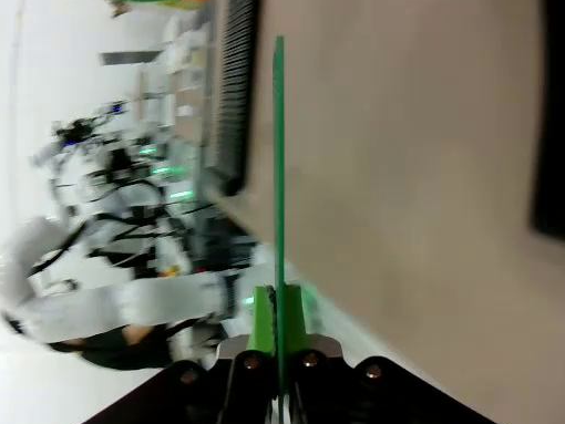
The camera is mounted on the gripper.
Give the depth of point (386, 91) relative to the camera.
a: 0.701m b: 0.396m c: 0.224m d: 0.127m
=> b
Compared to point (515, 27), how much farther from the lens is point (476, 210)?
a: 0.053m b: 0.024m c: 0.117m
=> a
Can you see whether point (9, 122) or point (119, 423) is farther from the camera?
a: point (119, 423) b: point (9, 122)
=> b
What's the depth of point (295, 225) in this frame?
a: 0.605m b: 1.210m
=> a
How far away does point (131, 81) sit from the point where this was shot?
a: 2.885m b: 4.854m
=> b
